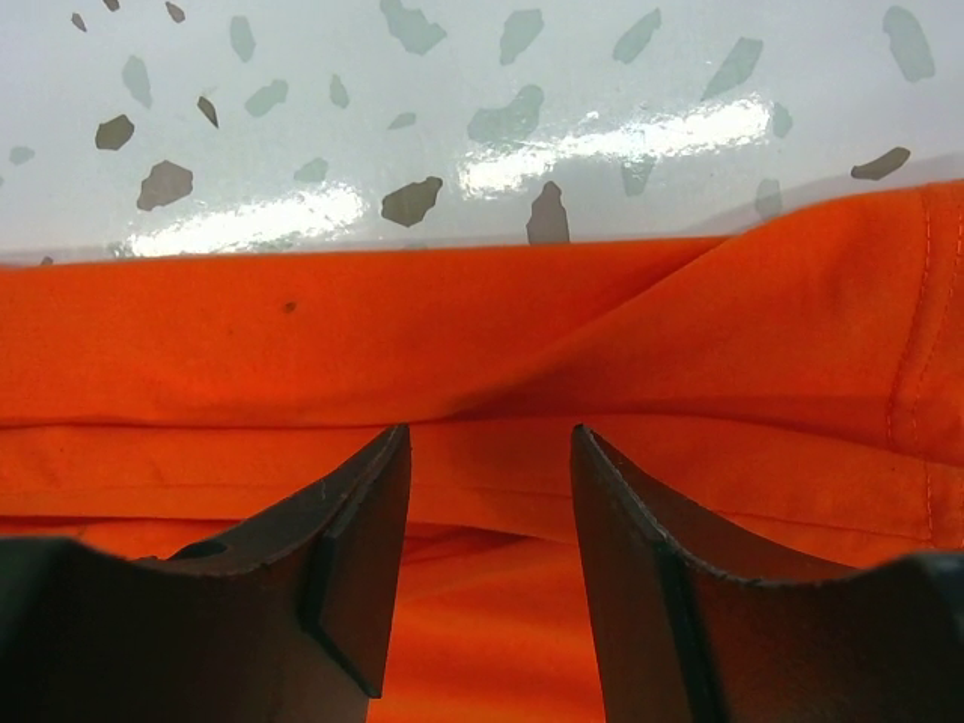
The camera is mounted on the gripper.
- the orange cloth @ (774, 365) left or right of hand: right
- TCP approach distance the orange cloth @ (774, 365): 0.8in
